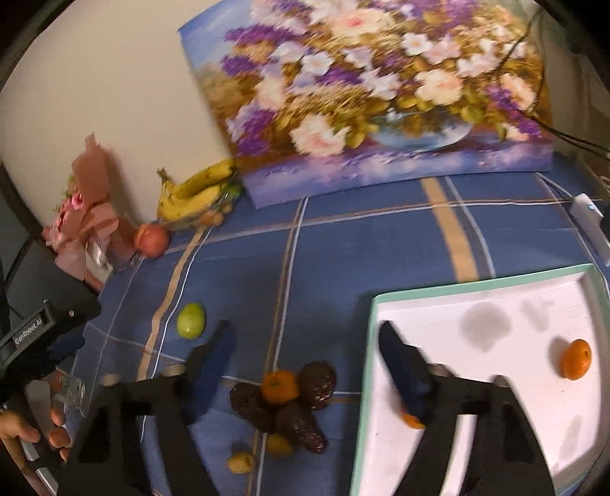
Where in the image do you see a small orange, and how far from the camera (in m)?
[279,386], 0.182 m

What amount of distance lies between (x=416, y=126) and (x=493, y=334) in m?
0.285

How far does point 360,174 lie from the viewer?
33.9cm

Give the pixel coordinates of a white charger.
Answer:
(589,225)

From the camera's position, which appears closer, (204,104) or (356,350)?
(356,350)

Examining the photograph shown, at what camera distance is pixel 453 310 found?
18.9 centimetres

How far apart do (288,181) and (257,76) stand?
0.185 m

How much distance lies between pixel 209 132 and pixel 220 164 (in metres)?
0.097

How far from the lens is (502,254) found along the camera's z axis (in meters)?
0.192

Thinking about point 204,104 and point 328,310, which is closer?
point 328,310

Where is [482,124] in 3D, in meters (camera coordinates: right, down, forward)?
(0.268, -0.207, 0.229)

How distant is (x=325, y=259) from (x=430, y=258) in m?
0.125

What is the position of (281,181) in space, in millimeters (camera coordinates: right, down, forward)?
(-38, -135, 374)

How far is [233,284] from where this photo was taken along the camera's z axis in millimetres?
316

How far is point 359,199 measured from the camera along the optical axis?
13.17 inches

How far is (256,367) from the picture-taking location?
230mm

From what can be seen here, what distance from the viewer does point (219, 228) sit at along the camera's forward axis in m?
0.426

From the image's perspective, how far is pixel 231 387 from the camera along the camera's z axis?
222 millimetres

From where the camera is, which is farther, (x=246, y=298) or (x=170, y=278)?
(x=170, y=278)
